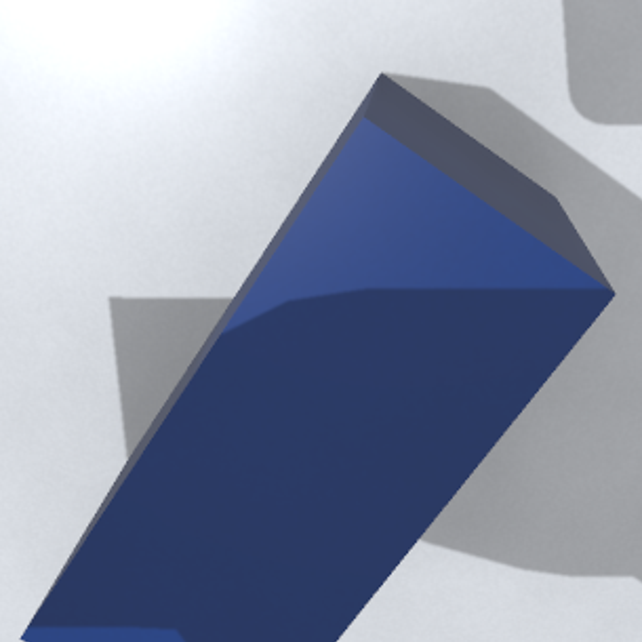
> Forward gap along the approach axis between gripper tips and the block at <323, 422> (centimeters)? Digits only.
2.9
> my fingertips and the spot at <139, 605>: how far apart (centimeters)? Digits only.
4.2
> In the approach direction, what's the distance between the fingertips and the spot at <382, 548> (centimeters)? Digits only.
2.9
